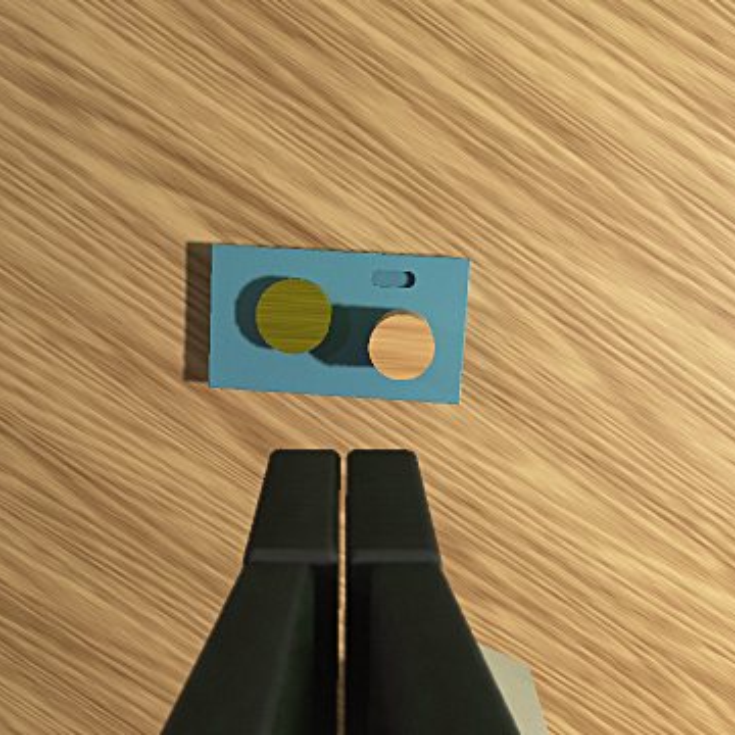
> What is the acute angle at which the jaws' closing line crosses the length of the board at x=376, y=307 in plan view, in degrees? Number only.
3
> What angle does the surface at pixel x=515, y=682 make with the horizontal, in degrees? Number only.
90
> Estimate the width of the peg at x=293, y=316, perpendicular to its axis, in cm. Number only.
3
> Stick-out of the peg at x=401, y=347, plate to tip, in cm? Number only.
3
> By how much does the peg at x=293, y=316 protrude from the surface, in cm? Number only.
1
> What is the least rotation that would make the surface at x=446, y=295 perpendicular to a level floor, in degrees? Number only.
90
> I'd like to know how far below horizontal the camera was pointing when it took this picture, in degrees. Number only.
81
